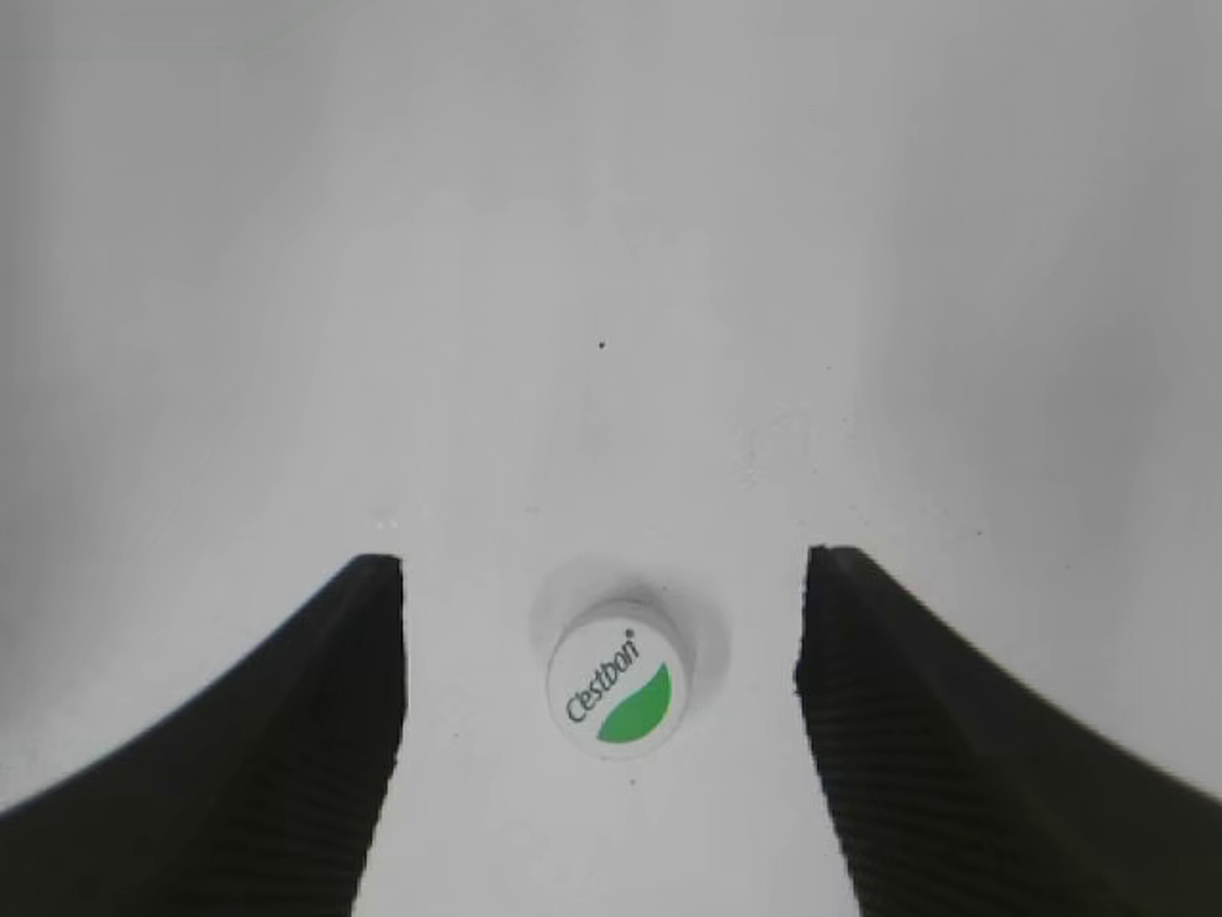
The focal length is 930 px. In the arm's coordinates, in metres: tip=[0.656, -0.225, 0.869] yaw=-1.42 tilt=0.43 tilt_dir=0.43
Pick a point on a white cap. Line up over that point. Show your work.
White cap: at (617, 673)
Spot straight below the gripper: (648, 534)
Error right in the image: about -0.006 m
Error up in the image: about -0.028 m
Image right, in the arm's axes = (cos(yaw), sin(yaw)) = (cos(-1.42), sin(-1.42)) = (0.150, -0.989)
Image up, in the arm's axes = (-sin(yaw), cos(yaw)) = (0.989, 0.150)
Move = error right * image right + error up * image up = -0.006 * (0.150, -0.989) + (-0.028) * (0.989, 0.150) = (-0.029, 0.002) m
Goal = tip + move = (0.656, -0.225) + (-0.029, 0.002) = (0.627, -0.223) m
Length of the move = sqrt((-0.029)^2 + 0.002^2) = 0.029 m
Lined up to begin with (within 0.02 m)? 0.029 >= 0.02, so no
